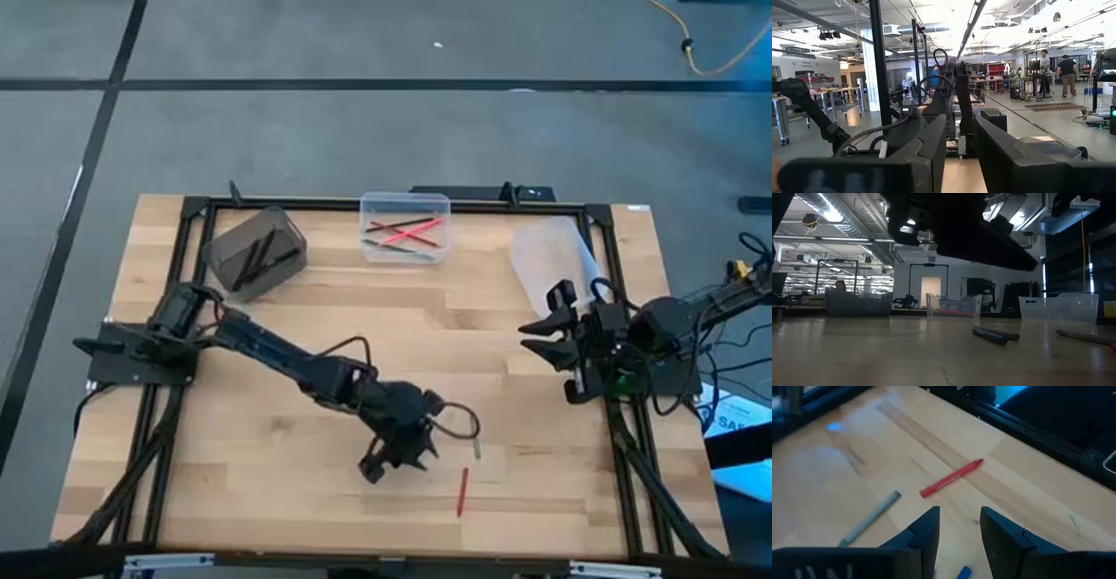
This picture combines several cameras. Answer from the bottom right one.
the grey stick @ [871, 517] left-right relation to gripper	Left.
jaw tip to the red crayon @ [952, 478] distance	10.3 centimeters.
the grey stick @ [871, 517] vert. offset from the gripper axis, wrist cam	4.7 centimeters down.
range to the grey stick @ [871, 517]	19.5 centimeters.
